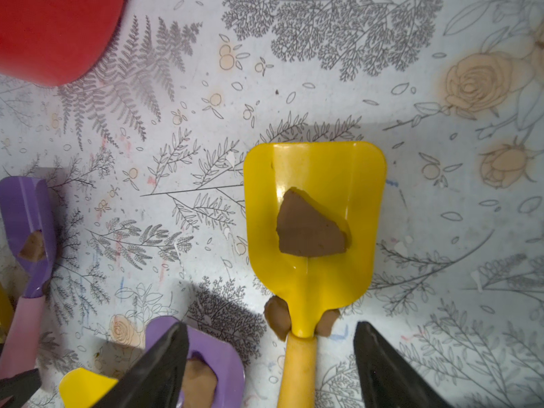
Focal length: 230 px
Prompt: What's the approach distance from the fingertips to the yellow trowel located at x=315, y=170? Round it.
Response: 5 centimetres

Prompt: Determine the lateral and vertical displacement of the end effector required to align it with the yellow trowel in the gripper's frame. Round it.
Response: Right 2 centimetres, then up 5 centimetres

